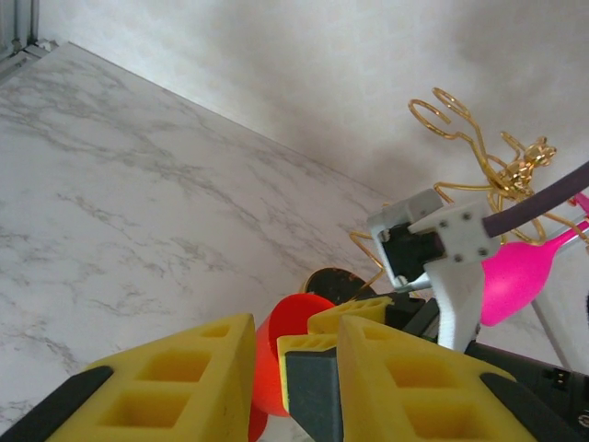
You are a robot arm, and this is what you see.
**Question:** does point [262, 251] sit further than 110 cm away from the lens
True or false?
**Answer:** false

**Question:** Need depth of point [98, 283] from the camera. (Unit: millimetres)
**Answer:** About 384 mm.

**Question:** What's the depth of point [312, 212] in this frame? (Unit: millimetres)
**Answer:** Approximately 654 mm.

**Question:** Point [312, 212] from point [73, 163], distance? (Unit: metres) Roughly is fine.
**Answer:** That's roughly 0.38 m.

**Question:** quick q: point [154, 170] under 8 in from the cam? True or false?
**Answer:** false

